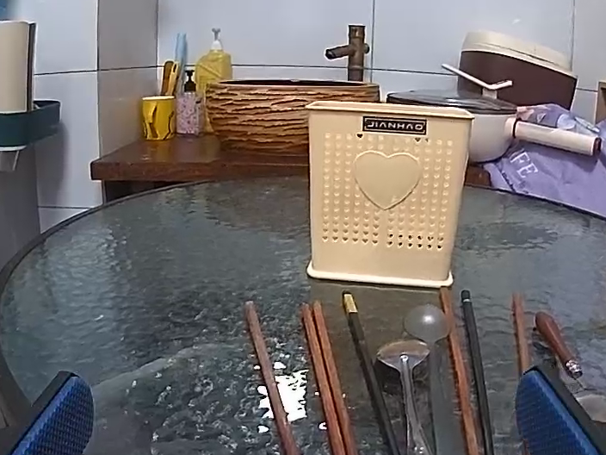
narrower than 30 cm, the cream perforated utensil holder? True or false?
true

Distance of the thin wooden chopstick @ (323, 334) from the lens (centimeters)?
37.1 cm

